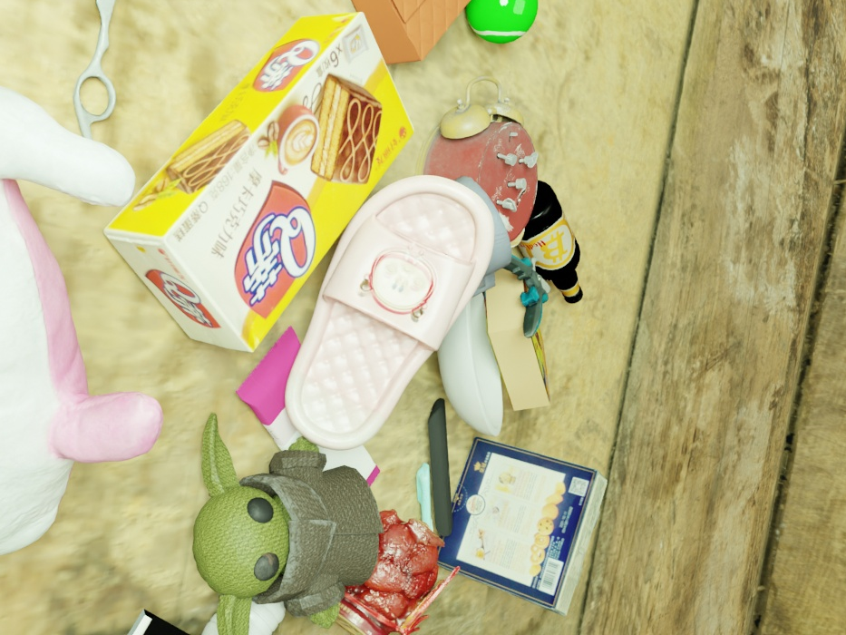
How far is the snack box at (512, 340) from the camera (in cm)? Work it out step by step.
Edges: (496, 272), (533, 408)
Real span parallel to the image plane ≈ 14.6 cm
Span in the image = √((533 − 496)² + (408 − 272)²) = 141 px
Focal length ≈ 830 px
Depth = focal length × real span / span in the image = 830 × 14.6 / 141 = 85.9 cm
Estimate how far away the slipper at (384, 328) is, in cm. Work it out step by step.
Edges: (478, 185), (295, 427)
Real span parallel to the image plane ≈ 22.3 cm
Span in the image = √((478 − 295)² + (427 − 185)²) = 303 px
Depth = focal length × real span / span in the image = 830 × 22.3 / 303 = 61.1 cm
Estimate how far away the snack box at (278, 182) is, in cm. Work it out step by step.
Edges: (383, 56), (158, 302)
Real span parallel to the image plane ≈ 23.0 cm
Span in the image = √((383 − 158)² + (302 − 56)²) = 333 px
Depth = focal length × real span / span in the image = 830 × 23.0 / 333 = 57.3 cm
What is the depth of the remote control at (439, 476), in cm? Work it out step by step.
Edges: (435, 401), (443, 537)
Real span parallel to the image plane ≈ 13.7 cm
Span in the image = √((443 − 435)² + (537 − 401)²) = 136 px
Depth = focal length × real span / span in the image = 830 × 13.7 / 136 = 83.6 cm
